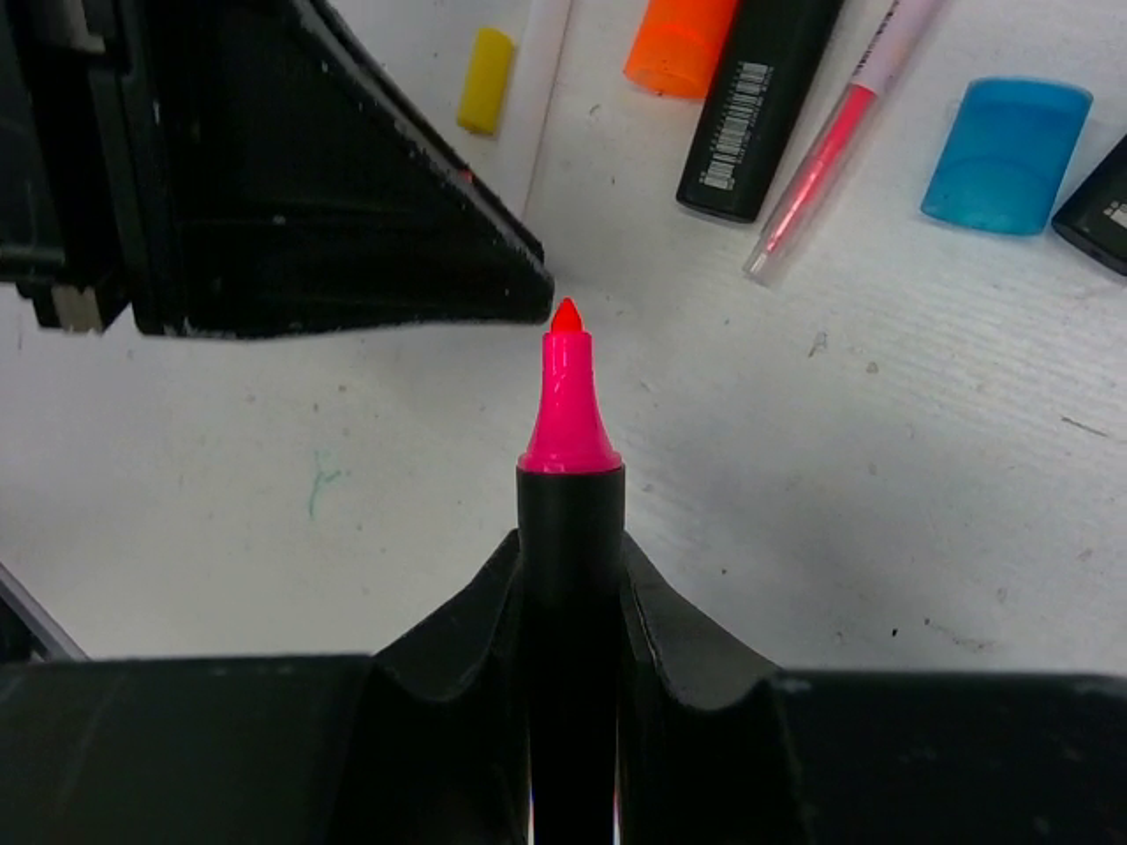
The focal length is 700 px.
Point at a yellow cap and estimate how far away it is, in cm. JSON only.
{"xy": [486, 80], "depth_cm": 22.4}
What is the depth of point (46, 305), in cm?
12.2
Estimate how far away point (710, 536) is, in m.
0.198
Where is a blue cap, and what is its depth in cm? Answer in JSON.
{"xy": [1015, 132], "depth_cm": 15.4}
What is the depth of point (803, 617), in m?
0.187
